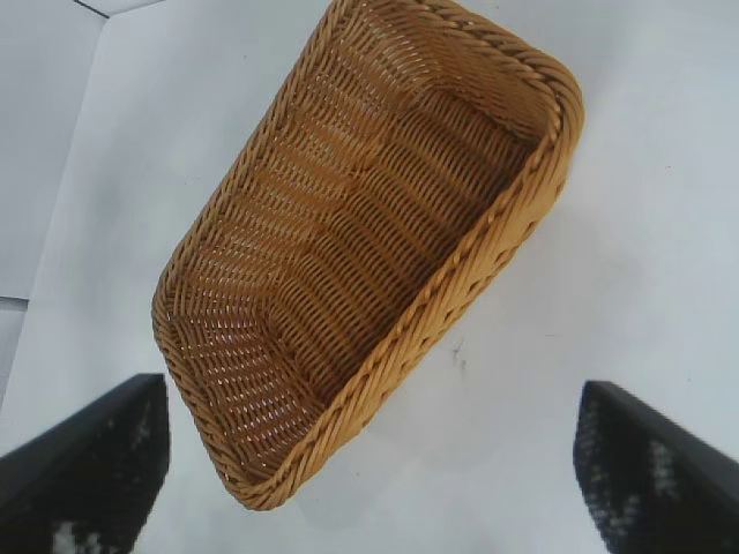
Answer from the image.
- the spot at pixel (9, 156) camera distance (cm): 67
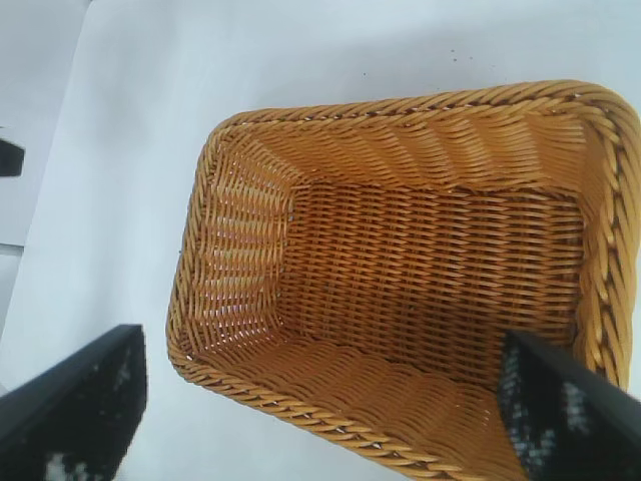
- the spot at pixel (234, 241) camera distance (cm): 39
